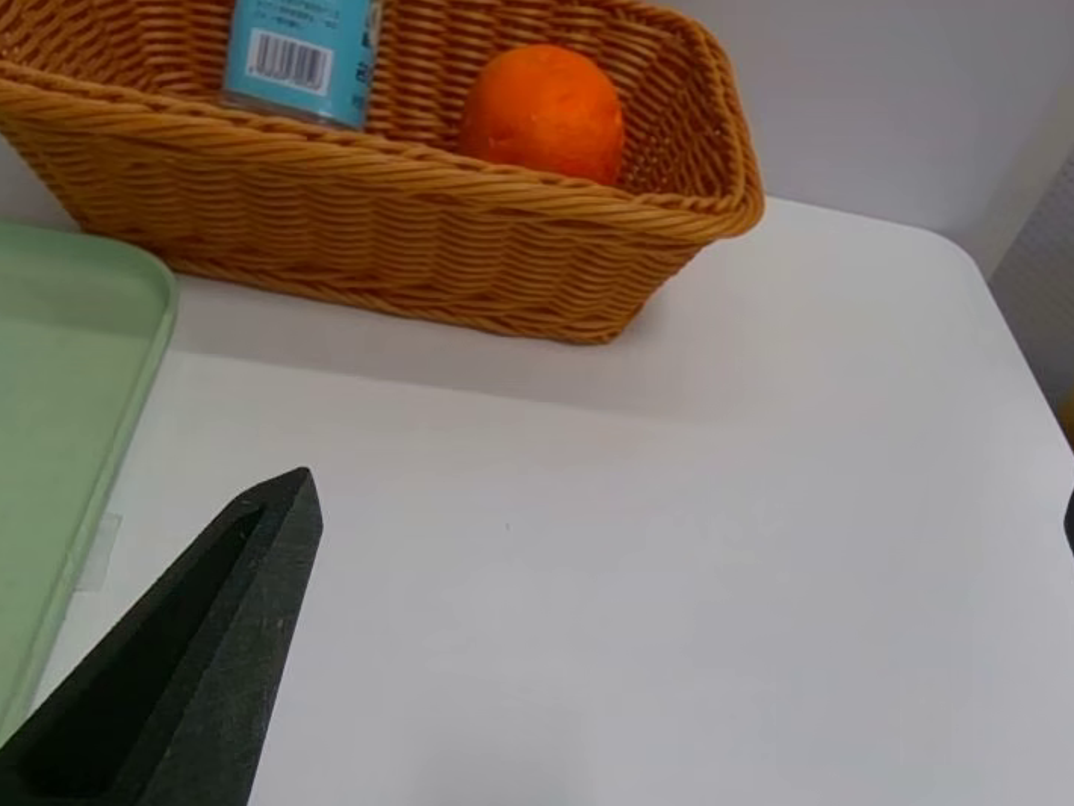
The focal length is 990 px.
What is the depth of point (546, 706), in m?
0.31
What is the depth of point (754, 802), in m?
0.30
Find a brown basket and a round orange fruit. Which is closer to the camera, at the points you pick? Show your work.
Brown basket: pixel (277, 204), depth ≈ 35.9 cm
Round orange fruit: pixel (540, 109), depth ≈ 40.1 cm
Comparison: 35.9 < 40.1
Answer: brown basket
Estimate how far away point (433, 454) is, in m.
0.37
